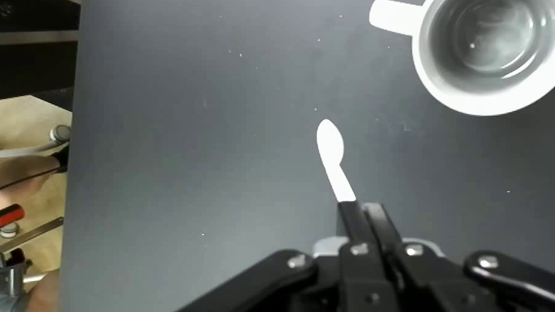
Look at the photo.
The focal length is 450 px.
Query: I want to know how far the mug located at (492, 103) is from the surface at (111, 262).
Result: They're about 54.7cm apart.
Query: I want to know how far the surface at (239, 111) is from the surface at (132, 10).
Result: They're about 16.6cm apart.
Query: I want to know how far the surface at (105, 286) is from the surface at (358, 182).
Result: They're about 42.3cm apart.
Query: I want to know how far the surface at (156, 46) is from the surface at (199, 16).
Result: They're about 6.7cm apart.
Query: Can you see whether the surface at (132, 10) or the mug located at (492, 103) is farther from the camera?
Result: The surface at (132, 10) is the more distant one.
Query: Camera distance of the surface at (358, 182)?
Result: It's 44.8cm away.
